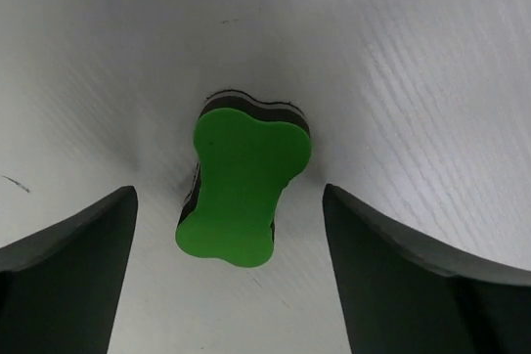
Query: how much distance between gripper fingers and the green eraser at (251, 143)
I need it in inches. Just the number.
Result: 1.1
